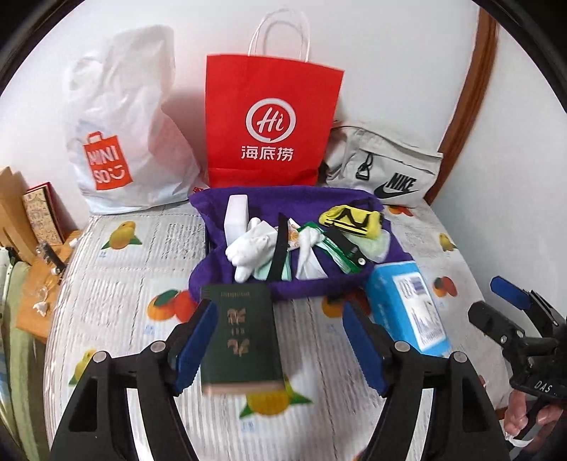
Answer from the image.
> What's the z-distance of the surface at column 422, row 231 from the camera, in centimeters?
around 46.9cm
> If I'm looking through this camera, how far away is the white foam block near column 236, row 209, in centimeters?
around 31.5cm
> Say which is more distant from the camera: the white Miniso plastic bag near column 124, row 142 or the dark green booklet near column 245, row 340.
the white Miniso plastic bag
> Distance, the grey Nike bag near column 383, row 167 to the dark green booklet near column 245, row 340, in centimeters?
around 43.3cm
